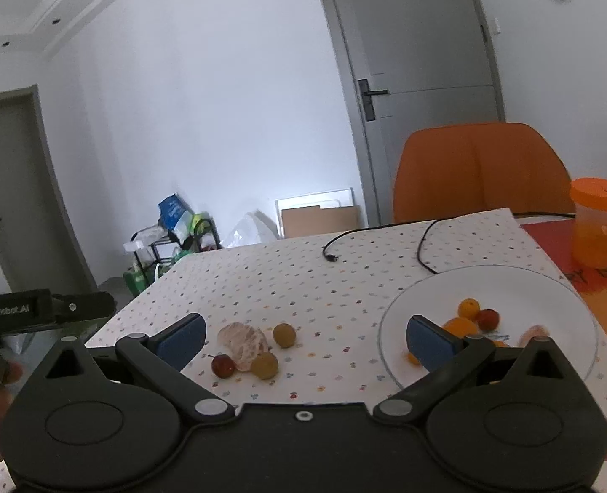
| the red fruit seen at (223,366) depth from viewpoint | 1 ft |
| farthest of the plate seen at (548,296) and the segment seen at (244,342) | The segment |
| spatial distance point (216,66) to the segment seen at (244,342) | 6 ft |
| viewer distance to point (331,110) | 5 ft |
